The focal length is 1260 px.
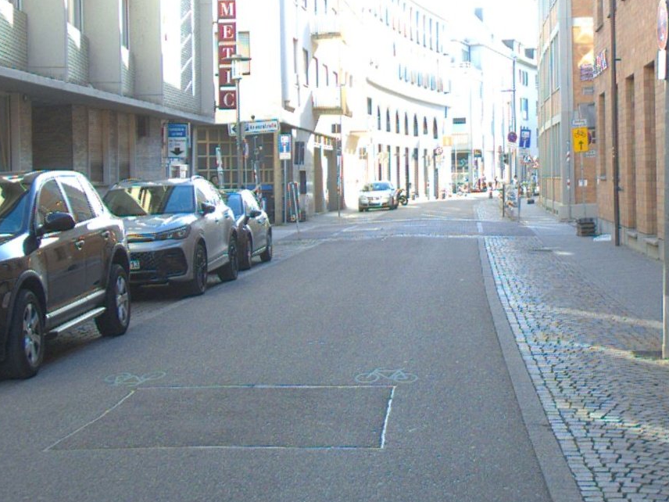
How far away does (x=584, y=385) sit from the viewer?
9470 mm

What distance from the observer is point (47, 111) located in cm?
2480

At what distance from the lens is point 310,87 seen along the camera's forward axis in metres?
54.6

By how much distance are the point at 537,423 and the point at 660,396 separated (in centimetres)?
136

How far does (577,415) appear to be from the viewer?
838 centimetres

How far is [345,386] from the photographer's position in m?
9.57

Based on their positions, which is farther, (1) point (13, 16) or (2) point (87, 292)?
(1) point (13, 16)

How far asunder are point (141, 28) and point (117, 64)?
3.74 meters

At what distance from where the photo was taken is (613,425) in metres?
8.04

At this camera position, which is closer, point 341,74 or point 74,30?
point 74,30

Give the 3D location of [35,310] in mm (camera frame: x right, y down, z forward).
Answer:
(-2478, 468, 10682)

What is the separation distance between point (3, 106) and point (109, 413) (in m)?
13.6

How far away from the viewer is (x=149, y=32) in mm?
28715

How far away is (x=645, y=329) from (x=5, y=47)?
1134 centimetres

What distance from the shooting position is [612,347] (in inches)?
449

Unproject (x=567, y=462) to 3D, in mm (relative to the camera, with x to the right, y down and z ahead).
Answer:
(1291, 1117, 6999)

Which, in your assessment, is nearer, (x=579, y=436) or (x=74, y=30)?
(x=579, y=436)

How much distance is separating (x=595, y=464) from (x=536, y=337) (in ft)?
17.5

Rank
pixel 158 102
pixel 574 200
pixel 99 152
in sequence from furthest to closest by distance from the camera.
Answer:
pixel 574 200 > pixel 158 102 > pixel 99 152

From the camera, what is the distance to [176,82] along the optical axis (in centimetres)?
3168

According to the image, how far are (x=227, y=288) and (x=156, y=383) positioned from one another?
8912 millimetres

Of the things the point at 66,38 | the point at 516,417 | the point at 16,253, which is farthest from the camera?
the point at 66,38

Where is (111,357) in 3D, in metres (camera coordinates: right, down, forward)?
(-2.02, 0.92, 11.68)
